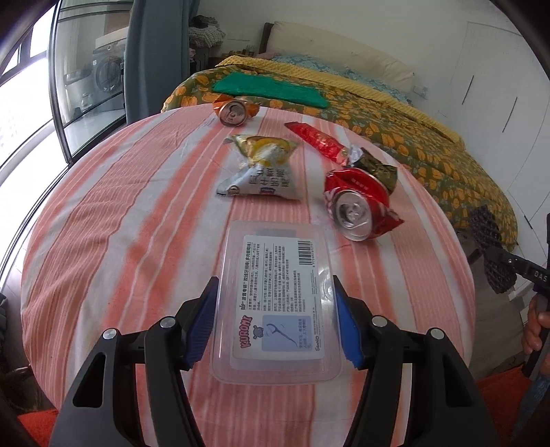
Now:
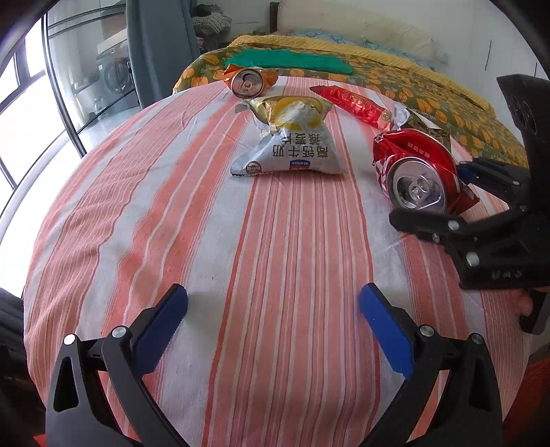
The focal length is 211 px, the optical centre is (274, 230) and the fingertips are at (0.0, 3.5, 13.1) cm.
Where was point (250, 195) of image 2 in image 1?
[229, 210]
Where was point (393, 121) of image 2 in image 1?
[349, 158]
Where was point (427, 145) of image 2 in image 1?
[366, 181]
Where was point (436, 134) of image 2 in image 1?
[385, 170]
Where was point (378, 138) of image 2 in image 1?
[329, 174]
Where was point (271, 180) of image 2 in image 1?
[245, 200]
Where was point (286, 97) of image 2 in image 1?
[263, 138]
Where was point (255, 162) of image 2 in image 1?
[235, 186]
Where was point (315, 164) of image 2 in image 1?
[278, 192]
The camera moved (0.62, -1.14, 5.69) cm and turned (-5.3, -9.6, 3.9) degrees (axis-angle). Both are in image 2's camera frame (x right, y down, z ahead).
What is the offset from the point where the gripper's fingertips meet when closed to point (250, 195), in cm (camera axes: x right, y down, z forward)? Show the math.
In image 1: (229, 210)
Lens distortion: small
With the camera's turn undone = (229, 210) rotated by (5.3, 9.6, -3.9) degrees = (263, 193)
Parallax in x = 263 − 250 = 13 px
Pixels from centre = 263 − 274 = -11 px
Depth = (focal length × move right − pixels from centre × move ahead) ÷ parallax = (211 × 0.62 − (-11) × 5.69) ÷ 13 = (130.82 − (-62.59)) ÷ 13 = 193.41 ÷ 13 = 14.9 cm
Right of the camera = (x − centre x) × depth ÷ focal length = (250 − 274) × 14.9 ÷ 211 = -1.7 cm
Down from the camera = (y − centre y) × depth ÷ focal length = (195 − 230) × 14.9 ÷ 211 = -2.5 cm
Offset = (right, down, depth) − fingertips = (-1.7, -2.5, 14.9) − (0.0, 3.5, 13.1) = (-1.7, -6.0, 1.8) cm
Between the fingers? no
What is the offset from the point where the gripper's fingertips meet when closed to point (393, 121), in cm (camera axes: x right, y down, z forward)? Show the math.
In image 1: (349, 158)
Lens distortion: too large to triangulate
Depth by eye ≈ 19.6 cm
Right of the camera ≈ 14.1 cm
Down from the camera ≈ -13.0 cm
Offset = (right, down, depth) − fingertips = (14.1, -13.0, 19.6) − (0.0, 3.5, 13.1) = (14.1, -16.5, 6.5) cm
Between the fingers? no
